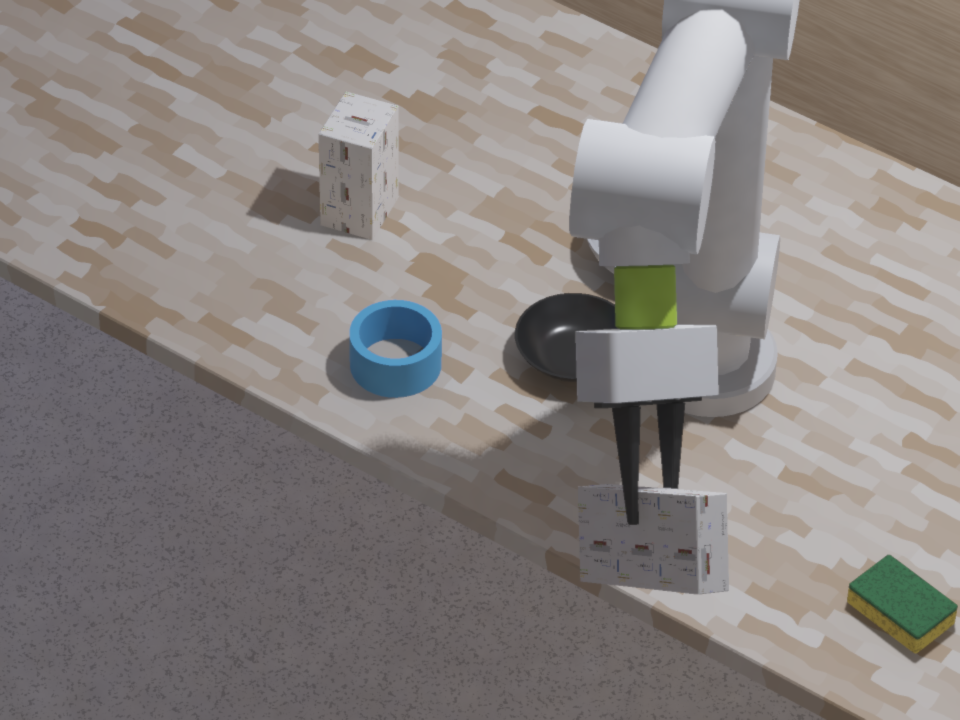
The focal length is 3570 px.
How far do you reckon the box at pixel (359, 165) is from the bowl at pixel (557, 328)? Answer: 0.27 m.
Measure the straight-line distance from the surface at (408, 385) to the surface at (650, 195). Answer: 0.59 m.
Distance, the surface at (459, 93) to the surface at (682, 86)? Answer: 0.85 m.
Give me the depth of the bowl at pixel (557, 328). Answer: 3.76 m.
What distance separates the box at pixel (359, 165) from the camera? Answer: 3.79 m.
